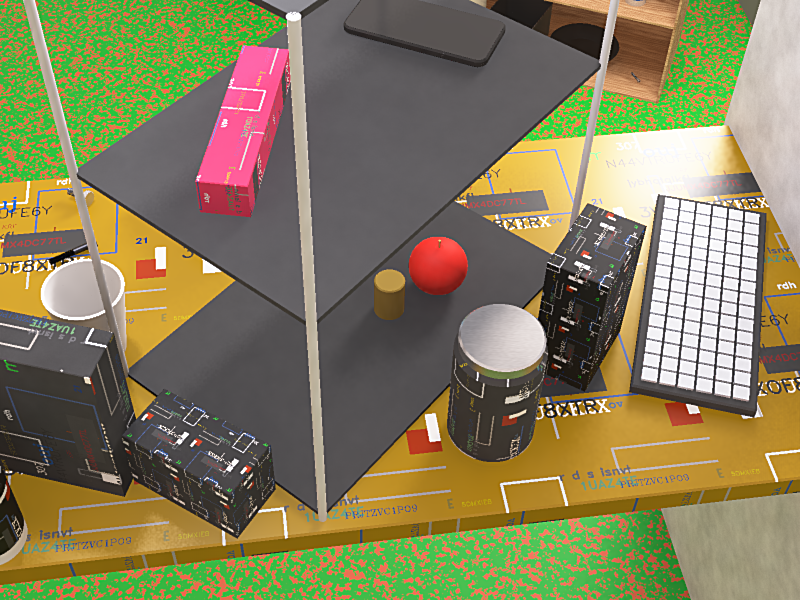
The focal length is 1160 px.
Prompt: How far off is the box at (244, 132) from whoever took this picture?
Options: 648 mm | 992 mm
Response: 992 mm

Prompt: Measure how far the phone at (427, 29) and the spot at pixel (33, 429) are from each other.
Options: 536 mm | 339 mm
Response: 536 mm

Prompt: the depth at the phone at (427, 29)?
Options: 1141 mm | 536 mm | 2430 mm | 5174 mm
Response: 1141 mm

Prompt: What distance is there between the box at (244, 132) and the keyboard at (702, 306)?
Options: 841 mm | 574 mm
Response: 574 mm

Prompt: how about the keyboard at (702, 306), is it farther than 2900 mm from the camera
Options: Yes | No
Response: No

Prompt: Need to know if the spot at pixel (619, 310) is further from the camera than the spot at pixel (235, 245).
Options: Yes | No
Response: Yes

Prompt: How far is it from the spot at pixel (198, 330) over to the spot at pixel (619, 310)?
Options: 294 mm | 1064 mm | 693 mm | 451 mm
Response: 451 mm

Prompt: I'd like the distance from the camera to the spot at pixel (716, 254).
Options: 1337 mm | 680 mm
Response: 1337 mm

